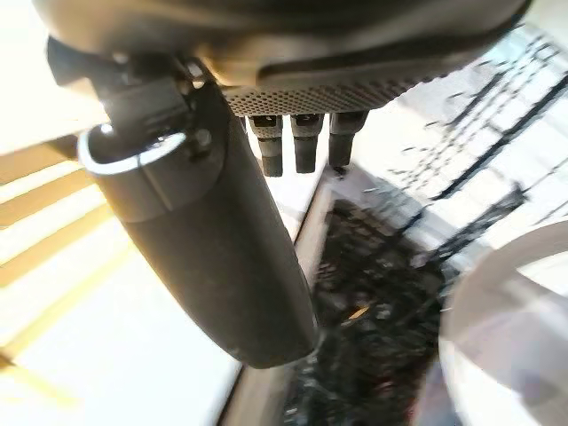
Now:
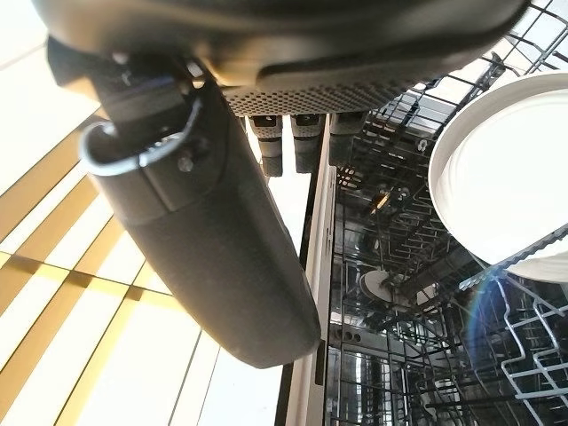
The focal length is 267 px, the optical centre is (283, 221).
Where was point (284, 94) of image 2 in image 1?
on the gripper
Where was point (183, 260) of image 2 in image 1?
on the gripper
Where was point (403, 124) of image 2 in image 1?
[400, 232]
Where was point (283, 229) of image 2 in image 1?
on the gripper
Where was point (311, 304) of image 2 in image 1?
on the gripper
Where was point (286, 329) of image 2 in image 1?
on the gripper
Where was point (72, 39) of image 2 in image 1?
on the gripper
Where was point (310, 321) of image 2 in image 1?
on the gripper
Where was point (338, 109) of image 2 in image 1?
on the gripper
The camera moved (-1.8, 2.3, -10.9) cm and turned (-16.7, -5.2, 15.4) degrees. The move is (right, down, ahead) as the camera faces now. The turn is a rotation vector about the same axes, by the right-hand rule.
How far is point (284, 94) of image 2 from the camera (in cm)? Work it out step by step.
Same point in image 1: it moves with the camera, so can't triangulate
Estimated depth ≈ 6.6 cm
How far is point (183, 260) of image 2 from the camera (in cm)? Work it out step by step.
Same point in image 1: it moves with the camera, so can't triangulate
Estimated depth ≈ 5.7 cm
